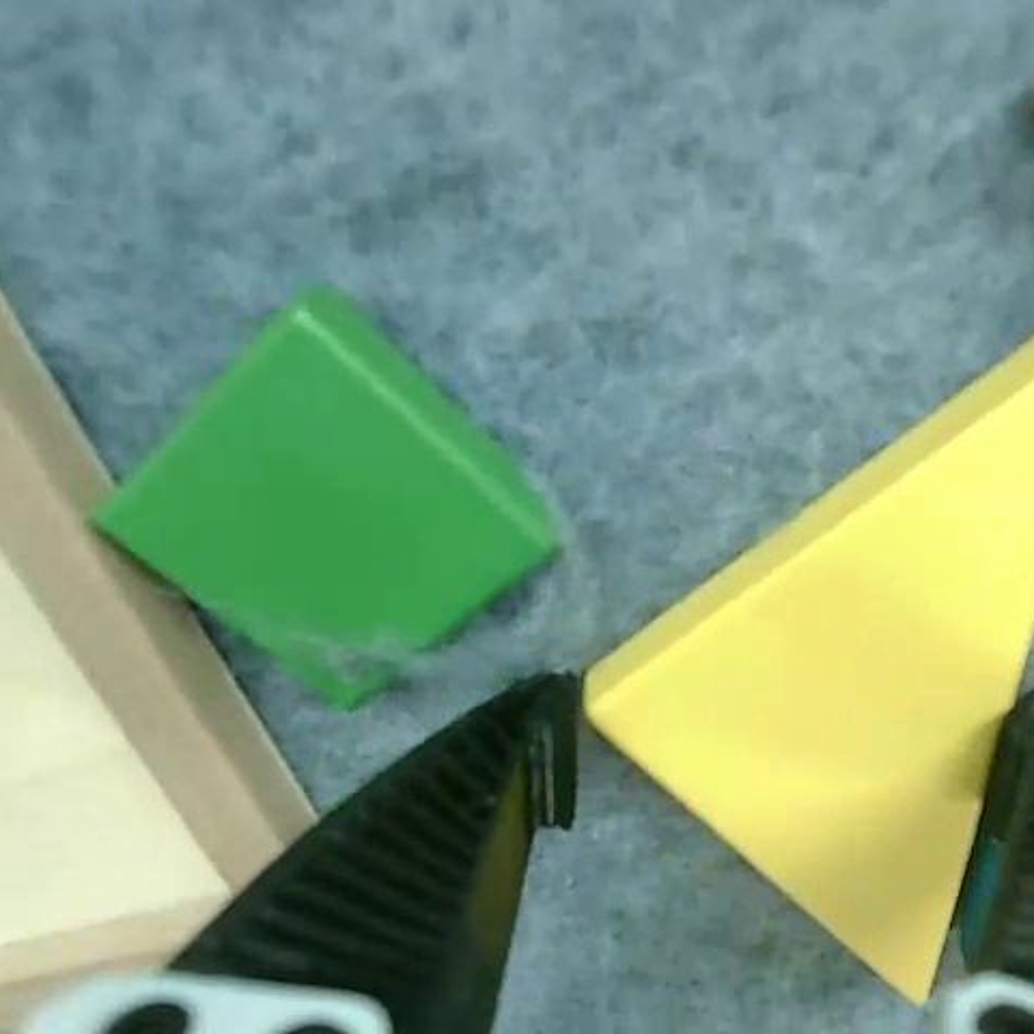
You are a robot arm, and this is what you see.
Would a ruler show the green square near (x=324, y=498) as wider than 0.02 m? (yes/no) Yes
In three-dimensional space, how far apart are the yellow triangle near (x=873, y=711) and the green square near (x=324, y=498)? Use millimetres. 64
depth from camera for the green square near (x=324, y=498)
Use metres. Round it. 0.10
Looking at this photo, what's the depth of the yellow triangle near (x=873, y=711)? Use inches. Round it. 4
